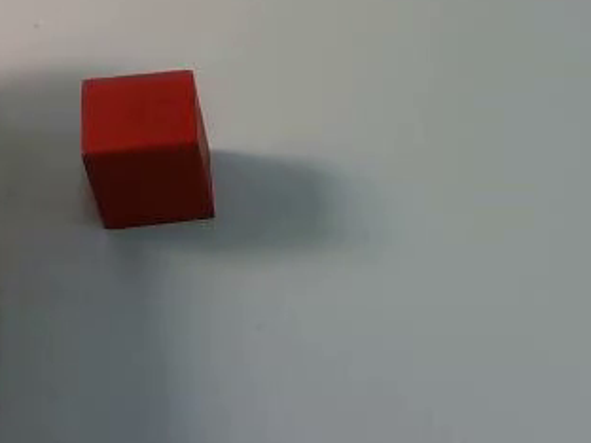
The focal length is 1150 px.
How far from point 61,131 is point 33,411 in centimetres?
16.7

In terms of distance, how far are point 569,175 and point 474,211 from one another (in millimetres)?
51

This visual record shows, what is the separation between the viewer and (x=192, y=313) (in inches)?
19.56

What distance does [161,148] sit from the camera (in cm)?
50.0

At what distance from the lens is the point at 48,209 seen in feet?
1.794

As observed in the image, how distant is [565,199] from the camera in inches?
20.76

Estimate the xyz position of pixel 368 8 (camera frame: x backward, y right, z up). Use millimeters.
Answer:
(-640, 40, 117)

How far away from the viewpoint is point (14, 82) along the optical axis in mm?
614

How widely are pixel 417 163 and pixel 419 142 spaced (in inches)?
0.56

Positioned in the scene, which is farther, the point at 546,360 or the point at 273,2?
the point at 273,2

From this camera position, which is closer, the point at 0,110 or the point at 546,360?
the point at 546,360

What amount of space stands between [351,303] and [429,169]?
0.298 feet

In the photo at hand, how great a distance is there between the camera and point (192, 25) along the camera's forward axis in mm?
639

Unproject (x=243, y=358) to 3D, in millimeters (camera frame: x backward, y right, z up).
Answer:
(-477, -21, -57)

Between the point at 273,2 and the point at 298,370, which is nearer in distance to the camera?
the point at 298,370

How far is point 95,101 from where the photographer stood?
1.709 ft

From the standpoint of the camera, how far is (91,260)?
522 millimetres

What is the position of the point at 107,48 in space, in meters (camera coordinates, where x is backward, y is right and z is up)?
(-0.629, -0.098, 0.091)

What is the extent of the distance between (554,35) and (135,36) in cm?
22.3

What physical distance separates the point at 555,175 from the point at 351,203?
0.098 metres

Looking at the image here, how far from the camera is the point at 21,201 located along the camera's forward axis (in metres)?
0.552
